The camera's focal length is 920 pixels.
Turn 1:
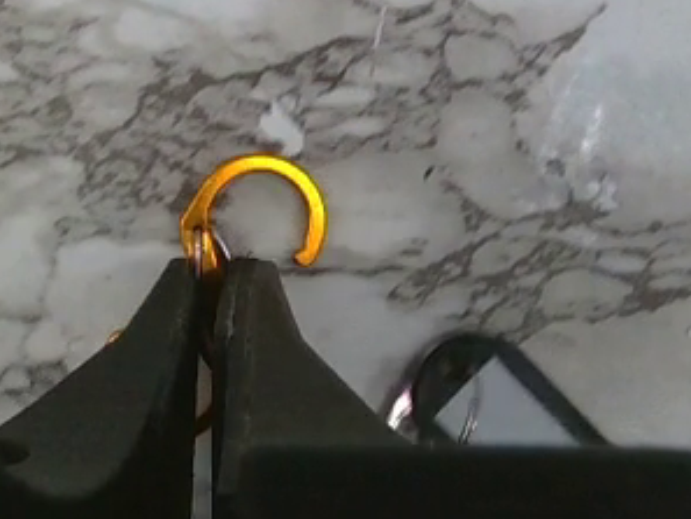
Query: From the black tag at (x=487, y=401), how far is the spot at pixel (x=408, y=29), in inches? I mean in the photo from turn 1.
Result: 2.5 inches
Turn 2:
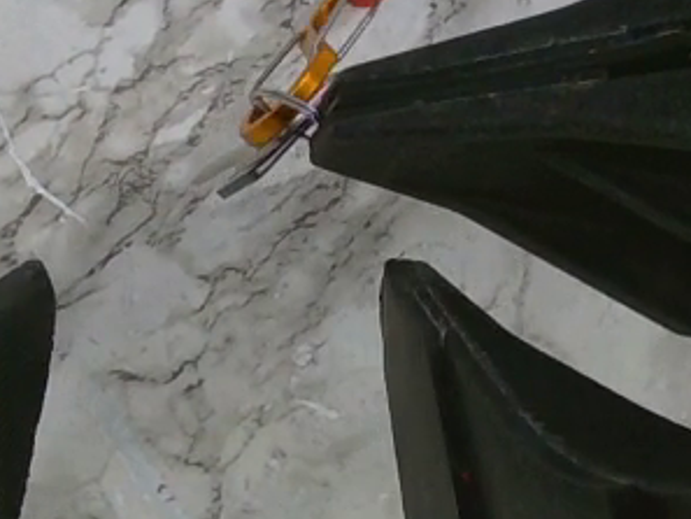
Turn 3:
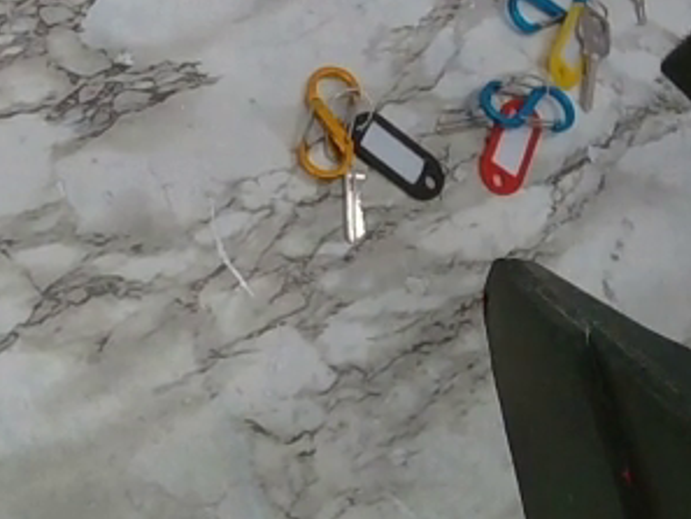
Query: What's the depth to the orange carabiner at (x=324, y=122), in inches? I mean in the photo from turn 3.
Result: 14.7 inches
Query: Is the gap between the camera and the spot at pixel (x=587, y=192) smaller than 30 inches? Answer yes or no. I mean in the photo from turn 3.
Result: yes
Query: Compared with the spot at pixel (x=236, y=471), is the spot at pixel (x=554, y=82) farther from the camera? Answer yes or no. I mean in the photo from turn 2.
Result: no
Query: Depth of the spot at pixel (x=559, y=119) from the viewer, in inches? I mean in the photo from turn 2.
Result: 5.2 inches
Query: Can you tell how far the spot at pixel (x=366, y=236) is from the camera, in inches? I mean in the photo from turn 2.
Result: 12.4 inches
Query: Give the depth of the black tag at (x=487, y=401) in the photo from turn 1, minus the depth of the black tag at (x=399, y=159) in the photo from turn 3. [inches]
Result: -9.0 inches
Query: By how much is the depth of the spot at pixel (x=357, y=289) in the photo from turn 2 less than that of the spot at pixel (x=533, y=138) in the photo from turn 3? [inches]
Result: 4.4 inches
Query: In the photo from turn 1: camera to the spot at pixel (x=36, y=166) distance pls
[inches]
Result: 5.8 inches
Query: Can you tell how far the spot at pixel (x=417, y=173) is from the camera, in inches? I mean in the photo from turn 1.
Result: 6.1 inches
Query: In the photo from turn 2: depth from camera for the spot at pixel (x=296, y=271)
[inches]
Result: 11.8 inches
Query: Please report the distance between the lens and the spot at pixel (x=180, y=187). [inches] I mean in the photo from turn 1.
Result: 5.9 inches
